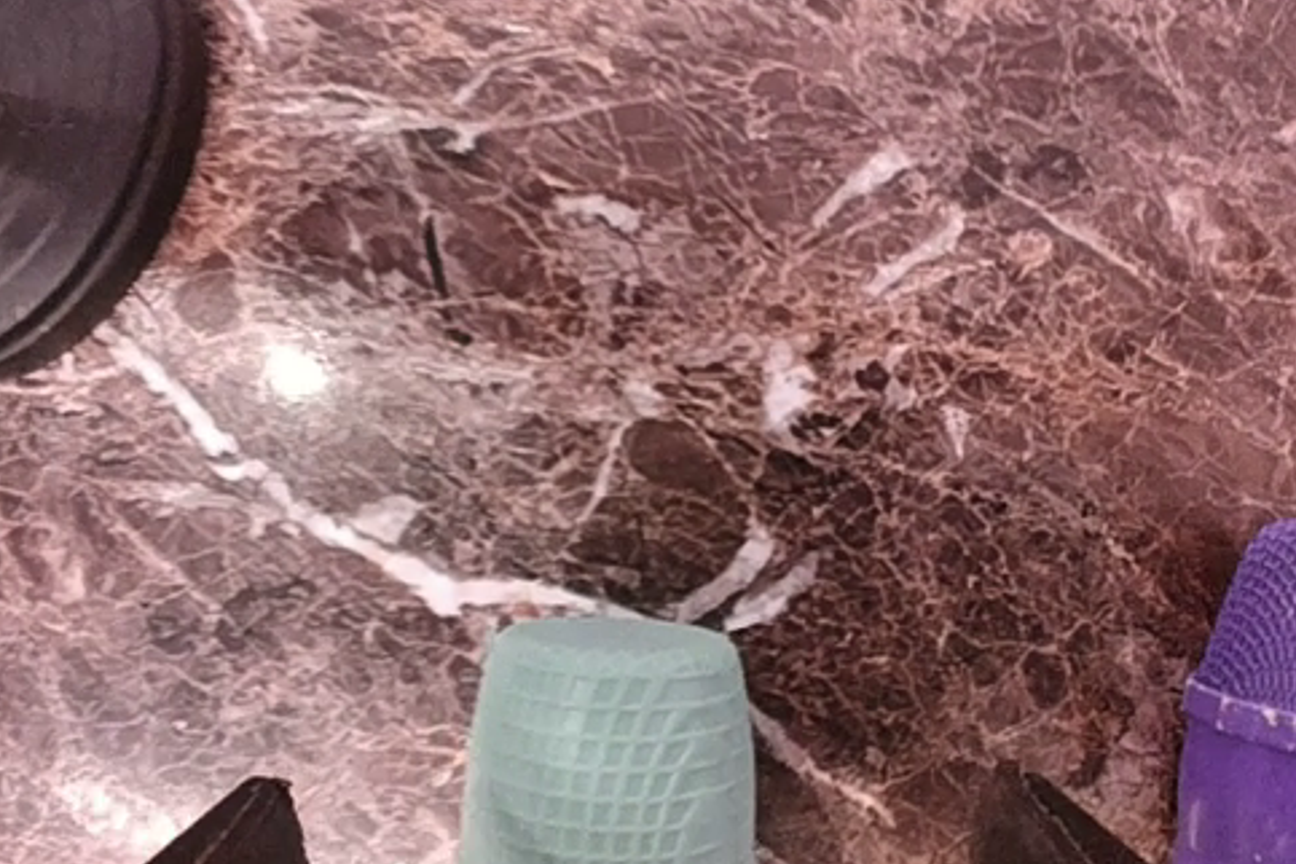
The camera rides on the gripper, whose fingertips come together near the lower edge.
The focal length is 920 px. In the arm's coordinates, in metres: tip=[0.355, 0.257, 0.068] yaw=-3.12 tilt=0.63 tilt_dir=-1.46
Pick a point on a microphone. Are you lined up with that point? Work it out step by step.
Microphone: pixel (605, 825)
Spot straight below the gripper: (651, 794)
Gap right in the picture ≈ -0.006 m
Gap up in the picture ≈ -0.005 m
Picture right, in the arm's axes = (cos(yaw), sin(yaw)) = (cos(-3.12), sin(-3.12)) = (-1.000, -0.022)
Picture up, in the arm's axes = (-sin(yaw), cos(yaw)) = (0.022, -1.000)
Move = gap right × picture right + gap up × picture up = -0.006 × (-1.000, -0.022) + (-0.005) × (0.022, -1.000) = (0.006, 0.005) m
New position = tip + move = (0.355, 0.257) + (0.006, 0.005) = (0.361, 0.262) m
Length of the move = √(0.006² + 0.005²) = 0.008 m
Lined up (within 0.02 m)? 0.008 < 0.02, so yes
